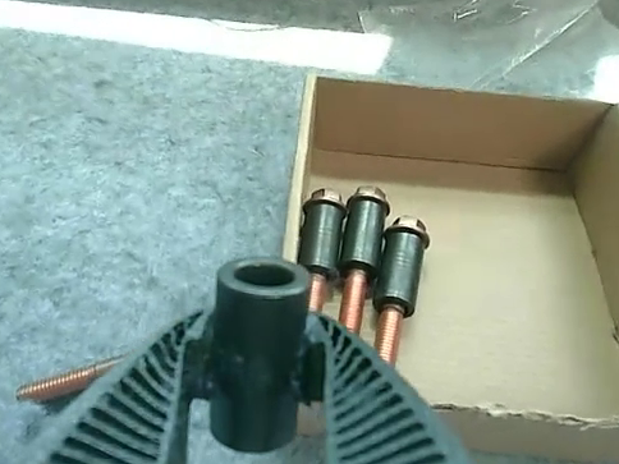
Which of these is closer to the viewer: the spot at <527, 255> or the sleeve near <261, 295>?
The sleeve near <261, 295> is nearer.
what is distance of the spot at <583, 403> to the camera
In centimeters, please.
I'd estimate 23.9 centimeters.
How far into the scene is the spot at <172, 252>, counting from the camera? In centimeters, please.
Estimated at 26.5 centimeters.
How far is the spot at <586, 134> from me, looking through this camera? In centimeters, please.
Looks like 29.1 centimeters.
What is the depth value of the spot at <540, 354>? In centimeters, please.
The spot at <540, 354> sits about 25.0 centimeters away.
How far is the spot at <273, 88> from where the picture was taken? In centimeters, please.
Estimated at 34.0 centimeters.
